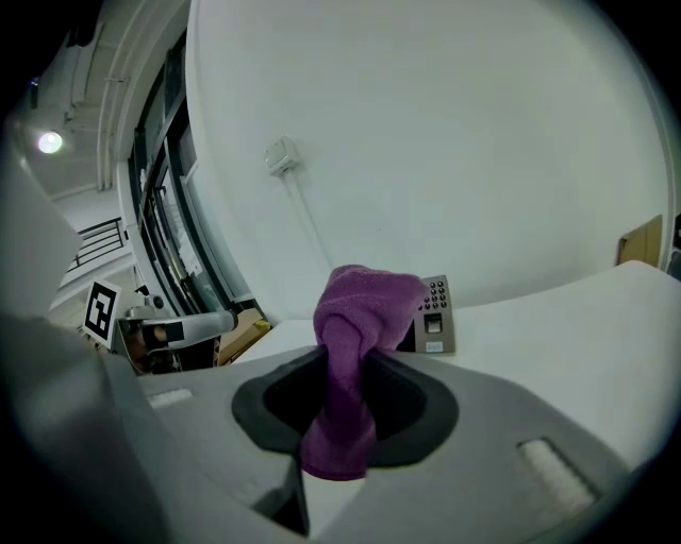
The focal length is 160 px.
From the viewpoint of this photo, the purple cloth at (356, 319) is 10 cm away.
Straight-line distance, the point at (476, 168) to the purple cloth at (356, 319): 42 cm.
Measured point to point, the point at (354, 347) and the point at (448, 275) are 38 cm apart.
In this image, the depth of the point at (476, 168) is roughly 26 cm.
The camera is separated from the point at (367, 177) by 35 cm.
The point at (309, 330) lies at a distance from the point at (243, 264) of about 36 cm.
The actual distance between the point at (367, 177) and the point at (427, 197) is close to 14 cm.
